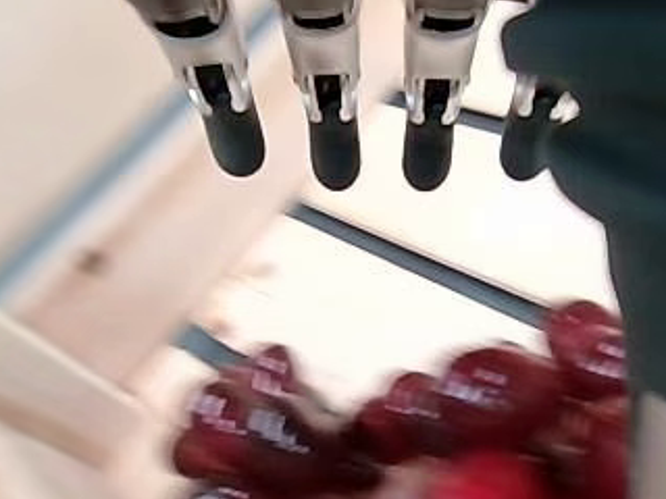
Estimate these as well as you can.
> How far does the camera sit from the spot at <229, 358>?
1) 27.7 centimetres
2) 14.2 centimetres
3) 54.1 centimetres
1
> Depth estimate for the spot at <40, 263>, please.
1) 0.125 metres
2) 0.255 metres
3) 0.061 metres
2
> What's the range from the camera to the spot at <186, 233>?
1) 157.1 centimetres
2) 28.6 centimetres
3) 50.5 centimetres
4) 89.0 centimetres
2
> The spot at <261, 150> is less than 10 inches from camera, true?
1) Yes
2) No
1
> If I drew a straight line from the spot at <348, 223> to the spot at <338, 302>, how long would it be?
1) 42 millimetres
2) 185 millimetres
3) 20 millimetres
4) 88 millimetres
1
